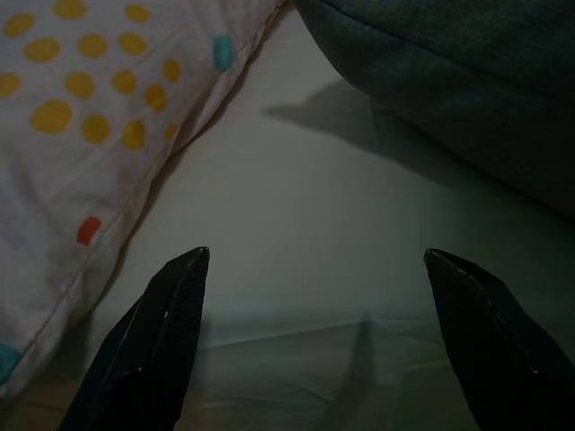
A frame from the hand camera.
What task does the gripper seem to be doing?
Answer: Possibly handling or arranging bedding
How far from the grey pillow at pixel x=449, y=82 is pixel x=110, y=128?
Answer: About 17.8 cm
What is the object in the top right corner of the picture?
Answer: It looks like a dark grey cushion or pillow.
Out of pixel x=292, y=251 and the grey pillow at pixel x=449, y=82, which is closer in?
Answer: The grey pillow at pixel x=449, y=82
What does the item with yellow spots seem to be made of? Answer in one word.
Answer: Fabric
